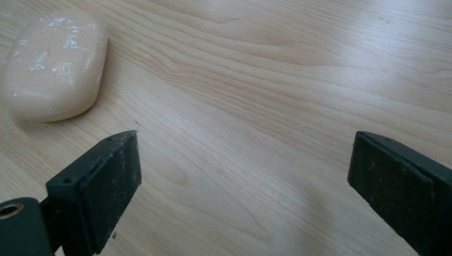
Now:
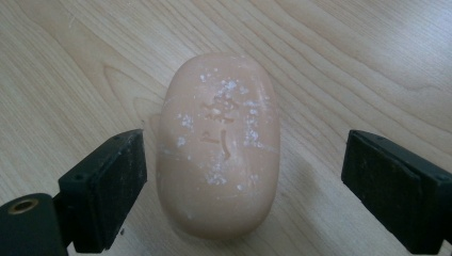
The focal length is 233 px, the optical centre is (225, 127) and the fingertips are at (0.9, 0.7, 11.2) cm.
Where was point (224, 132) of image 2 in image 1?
[49, 43]
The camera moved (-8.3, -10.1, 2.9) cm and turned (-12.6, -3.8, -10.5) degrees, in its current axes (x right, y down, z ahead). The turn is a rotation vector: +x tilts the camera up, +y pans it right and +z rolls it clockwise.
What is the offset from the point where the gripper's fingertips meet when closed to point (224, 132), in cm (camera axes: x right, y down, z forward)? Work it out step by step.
Match in image 1: (49, 43)
Lens distortion: small
With the camera's turn undone = (49, 43) rotated by (12.6, 3.8, 10.5) degrees = (76, -48)
Shift in y = -48 − 132 = -180 px
Pixels from centre = -48 − 127 = -175 px
Depth = (focal length × move down − pixels from centre × move ahead) ÷ shift = (233 × (-10.1) − (-175) × 2.9) ÷ (-180) = (-2353.3 − (-507.5)) ÷ (-180) = -1845.8 ÷ (-180) = 10.3 cm
Right of the camera = (x − centre x) × depth ÷ focal length = (224 − 225) × 10.3 ÷ 233 = 0.0 cm
Down from the camera = (y − centre y) × depth ÷ focal length = (132 − 127) × 10.3 ÷ 233 = 0.2 cm
Offset = (right, down, depth) − fingertips = (0.0, 0.2, 10.3) − (0.9, 0.7, 11.2) = (-0.9, -0.5, -0.9) cm
Between the fingers? yes
